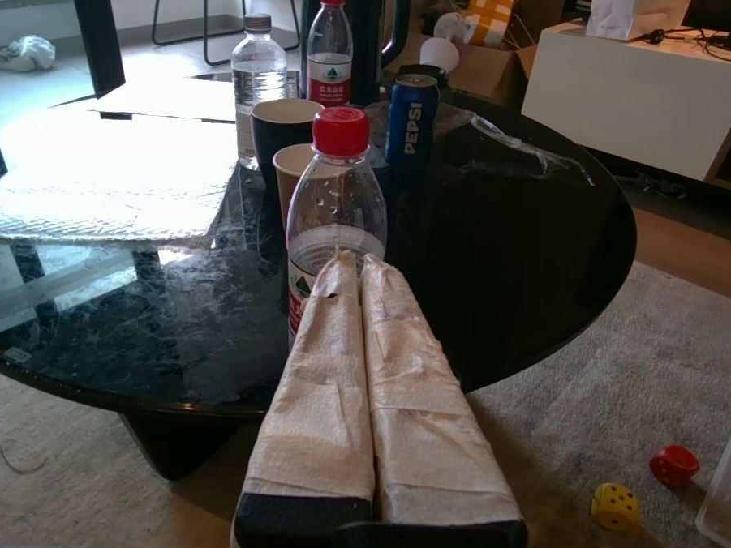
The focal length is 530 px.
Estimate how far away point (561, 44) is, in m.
1.65
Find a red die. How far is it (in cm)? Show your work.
Location: (672, 463)
Endpoints: (659, 480), (688, 451)
Apparent size = √((688 − 659)² + (480 − 451)²) = 41 px
Real size ≈ 6.6 cm
Distance = focal length × real size ÷ apparent size = 530 × 6.6 ÷ 41 = 85.3 cm
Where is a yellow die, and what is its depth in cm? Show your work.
Location: (615, 503)
Endpoints: (612, 529), (620, 484)
Apparent size = √((620 − 612)² + (529 − 484)²) = 46 px
Real size ≈ 6.8 cm
Distance = focal length × real size ÷ apparent size = 530 × 6.8 ÷ 46 = 78.3 cm
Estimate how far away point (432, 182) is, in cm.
73.3
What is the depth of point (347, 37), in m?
0.76
